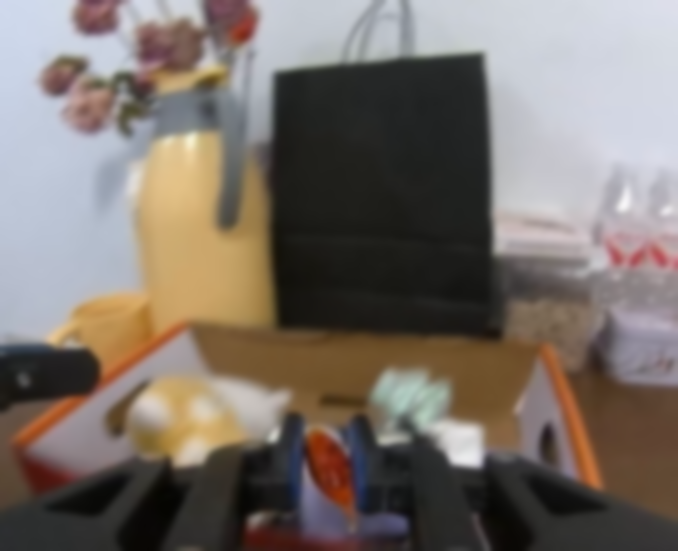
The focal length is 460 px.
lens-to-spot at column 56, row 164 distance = 82.6 centimeters
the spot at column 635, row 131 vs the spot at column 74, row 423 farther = The spot at column 635, row 131
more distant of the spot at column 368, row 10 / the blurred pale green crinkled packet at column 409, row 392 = The spot at column 368, row 10
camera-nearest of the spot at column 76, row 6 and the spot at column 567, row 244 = The spot at column 567, row 244
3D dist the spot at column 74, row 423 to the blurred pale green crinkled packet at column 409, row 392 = 24.3 centimeters
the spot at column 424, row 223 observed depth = 48.4 centimeters
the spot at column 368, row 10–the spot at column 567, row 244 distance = 40.1 centimeters
